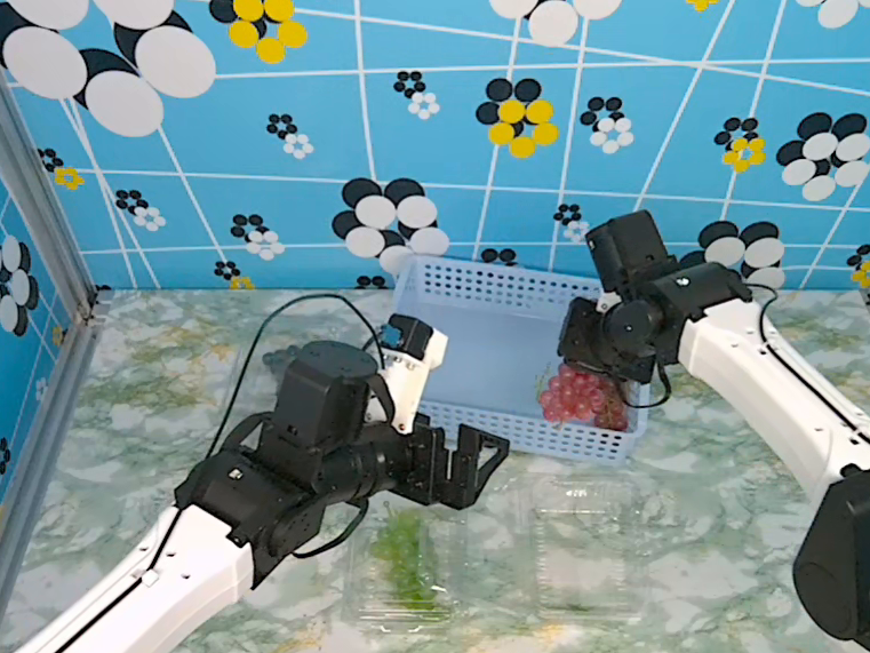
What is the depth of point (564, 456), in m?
1.047
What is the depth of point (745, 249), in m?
1.209
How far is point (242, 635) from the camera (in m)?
0.910
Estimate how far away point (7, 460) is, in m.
1.084
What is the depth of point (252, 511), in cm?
54.6
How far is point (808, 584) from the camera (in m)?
0.592
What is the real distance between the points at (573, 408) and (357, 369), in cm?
39.3
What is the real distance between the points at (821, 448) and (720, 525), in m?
0.453
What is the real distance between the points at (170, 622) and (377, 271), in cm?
80.6
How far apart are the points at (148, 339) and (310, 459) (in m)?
0.689
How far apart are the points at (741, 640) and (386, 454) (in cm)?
49.6
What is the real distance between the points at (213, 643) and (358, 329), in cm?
47.5
